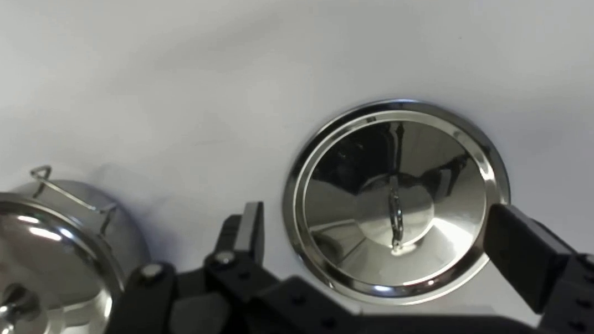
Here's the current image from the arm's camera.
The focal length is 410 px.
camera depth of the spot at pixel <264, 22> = 17 centimetres
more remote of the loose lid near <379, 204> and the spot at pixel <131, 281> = the loose lid near <379, 204>
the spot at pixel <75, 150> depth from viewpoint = 20 centimetres
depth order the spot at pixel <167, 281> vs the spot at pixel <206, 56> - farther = the spot at pixel <206, 56>
